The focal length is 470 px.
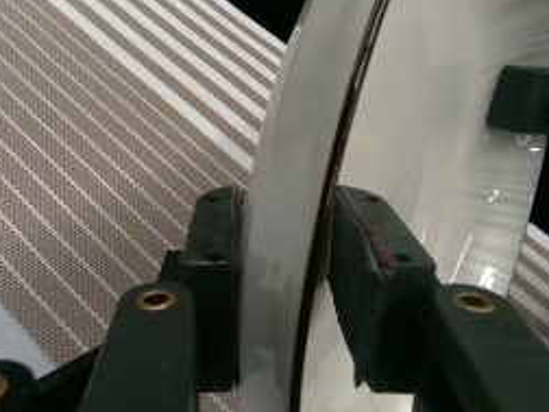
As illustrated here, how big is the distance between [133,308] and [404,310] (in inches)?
1.65

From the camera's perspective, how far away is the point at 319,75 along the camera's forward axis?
0.068 m

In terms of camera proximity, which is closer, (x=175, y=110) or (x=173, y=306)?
(x=173, y=306)

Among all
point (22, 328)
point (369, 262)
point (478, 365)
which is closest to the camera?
point (478, 365)

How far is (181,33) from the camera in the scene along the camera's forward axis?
1.144 ft

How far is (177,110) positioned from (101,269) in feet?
0.405

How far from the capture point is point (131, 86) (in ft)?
0.961

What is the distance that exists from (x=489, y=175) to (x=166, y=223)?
15.4 centimetres

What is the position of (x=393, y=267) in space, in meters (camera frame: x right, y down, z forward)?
(0.019, 0.010, 0.076)

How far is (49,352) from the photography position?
183 millimetres

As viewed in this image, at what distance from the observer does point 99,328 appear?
0.196 metres

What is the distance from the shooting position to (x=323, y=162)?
0.220ft

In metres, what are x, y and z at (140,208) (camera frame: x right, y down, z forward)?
(-0.070, 0.001, 0.240)

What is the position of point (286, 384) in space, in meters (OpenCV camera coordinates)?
(0.002, 0.027, 0.072)

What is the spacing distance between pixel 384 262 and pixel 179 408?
4.1 centimetres

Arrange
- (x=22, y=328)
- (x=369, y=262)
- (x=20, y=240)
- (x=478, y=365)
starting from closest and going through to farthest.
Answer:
1. (x=478, y=365)
2. (x=369, y=262)
3. (x=22, y=328)
4. (x=20, y=240)

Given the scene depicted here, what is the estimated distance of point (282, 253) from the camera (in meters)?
0.071

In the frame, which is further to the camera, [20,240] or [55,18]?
[55,18]

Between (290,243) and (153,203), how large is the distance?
18.7 cm

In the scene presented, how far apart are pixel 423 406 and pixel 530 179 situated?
17.7cm

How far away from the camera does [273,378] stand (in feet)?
0.245

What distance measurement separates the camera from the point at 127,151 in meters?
0.259

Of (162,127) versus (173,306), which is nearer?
(173,306)
